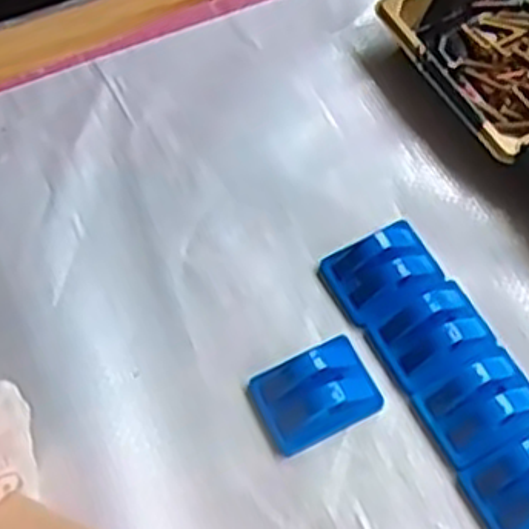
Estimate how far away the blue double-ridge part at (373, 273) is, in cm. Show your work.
Edge pixels: (334, 299), (423, 243)
Real size ≈ 4.4 cm
Size in pixels = √((423 − 334)² + (299 − 243)²) = 105 px
Focal length ≈ 990 px
Depth = focal length × real size / size in pixels = 990 × 4.4 / 105 = 41.5 cm
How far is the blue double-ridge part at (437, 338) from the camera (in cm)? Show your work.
Edge pixels: (382, 363), (475, 308)
Real size ≈ 4.3 cm
Size in pixels = √((475 − 382)² + (363 − 308)²) = 108 px
Depth = focal length × real size / size in pixels = 990 × 4.3 / 108 = 39.4 cm
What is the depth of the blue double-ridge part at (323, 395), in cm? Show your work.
Edge pixels: (260, 423), (366, 370)
Real size ≈ 4.6 cm
Size in pixels = √((366 − 260)² + (423 − 370)²) = 119 px
Depth = focal length × real size / size in pixels = 990 × 4.6 / 119 = 38.3 cm
